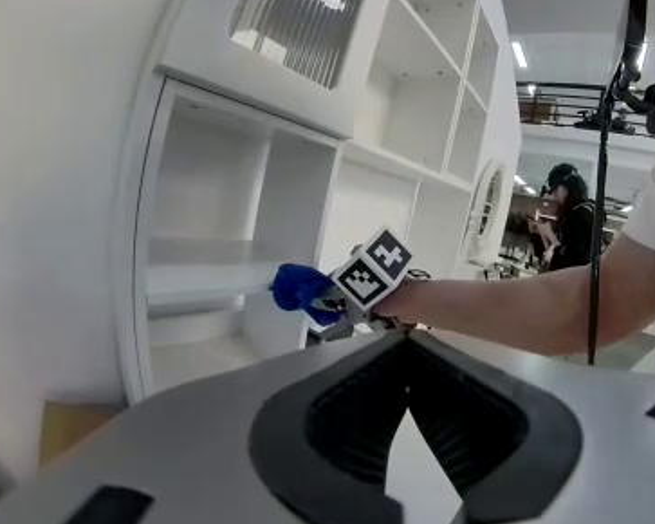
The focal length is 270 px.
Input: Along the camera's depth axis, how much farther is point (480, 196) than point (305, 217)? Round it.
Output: 101 cm
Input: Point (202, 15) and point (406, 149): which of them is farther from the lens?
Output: point (406, 149)
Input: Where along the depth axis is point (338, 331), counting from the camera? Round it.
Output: 72 cm
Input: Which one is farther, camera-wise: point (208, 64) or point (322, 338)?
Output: point (322, 338)
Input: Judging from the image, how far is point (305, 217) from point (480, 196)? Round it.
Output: 147 cm
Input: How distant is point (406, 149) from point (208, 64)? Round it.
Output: 63 cm
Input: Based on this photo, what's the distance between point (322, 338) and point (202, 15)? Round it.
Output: 64 cm
